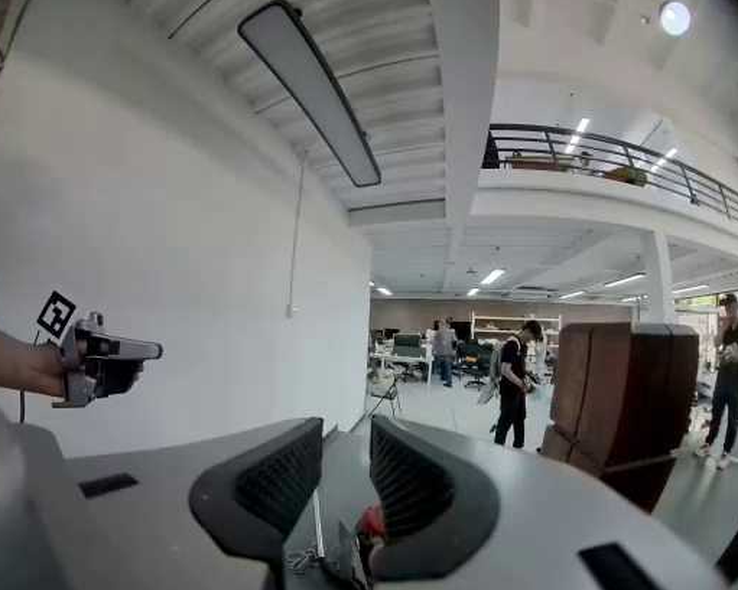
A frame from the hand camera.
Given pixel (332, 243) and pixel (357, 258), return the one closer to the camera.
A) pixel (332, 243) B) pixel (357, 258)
A) pixel (332, 243)
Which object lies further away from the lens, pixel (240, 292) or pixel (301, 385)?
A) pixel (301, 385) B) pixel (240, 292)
A) pixel (301, 385)
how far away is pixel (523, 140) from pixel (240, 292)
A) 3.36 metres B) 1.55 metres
A) 3.36 metres
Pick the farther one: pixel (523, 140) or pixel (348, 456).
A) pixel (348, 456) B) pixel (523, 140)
B) pixel (523, 140)
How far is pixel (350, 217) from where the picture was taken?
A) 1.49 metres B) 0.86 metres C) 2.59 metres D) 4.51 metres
C) 2.59 metres
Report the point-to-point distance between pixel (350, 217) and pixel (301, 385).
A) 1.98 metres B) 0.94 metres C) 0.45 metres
A) 1.98 metres
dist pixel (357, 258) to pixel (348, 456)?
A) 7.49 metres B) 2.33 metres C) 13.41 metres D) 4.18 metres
B) 2.33 metres
